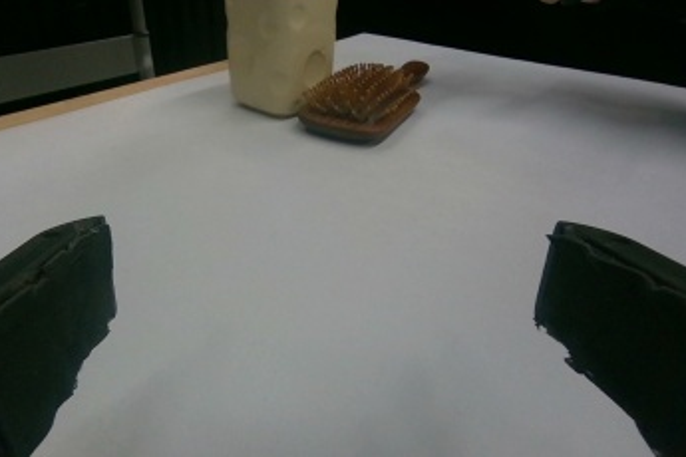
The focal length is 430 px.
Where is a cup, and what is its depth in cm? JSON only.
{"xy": [279, 10], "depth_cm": 35.1}
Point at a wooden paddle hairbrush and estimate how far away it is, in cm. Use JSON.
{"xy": [362, 102], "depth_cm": 36.2}
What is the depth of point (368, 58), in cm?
59.4
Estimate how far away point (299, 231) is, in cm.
25.9
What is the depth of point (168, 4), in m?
2.22
